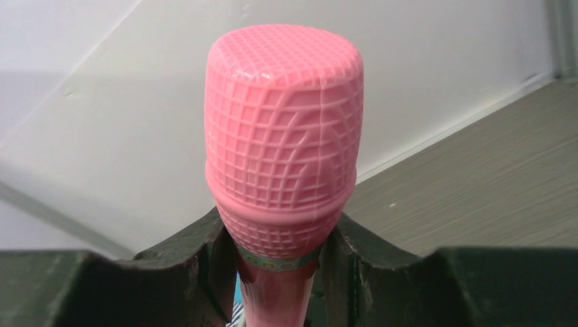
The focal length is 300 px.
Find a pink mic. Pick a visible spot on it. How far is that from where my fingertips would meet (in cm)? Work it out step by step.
Where the fingertips would meet: at (279, 203), depth ≈ 14.9 cm
Pink mic: at (283, 91), depth ≈ 6.0 cm
Forward = object depth - fingertip depth = 6.0 - 14.9 = -8.9 cm
Right of the fingertips ≈ 0.3 cm
Down from the fingertips ≈ -3.3 cm
Straight-line distance = √(forward² + right² + down²) = √((-8.9)² + 0.3² + (-3.3)²) = 9.5 cm
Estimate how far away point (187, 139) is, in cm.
68.5
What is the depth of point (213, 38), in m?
0.55
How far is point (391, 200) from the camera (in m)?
0.64
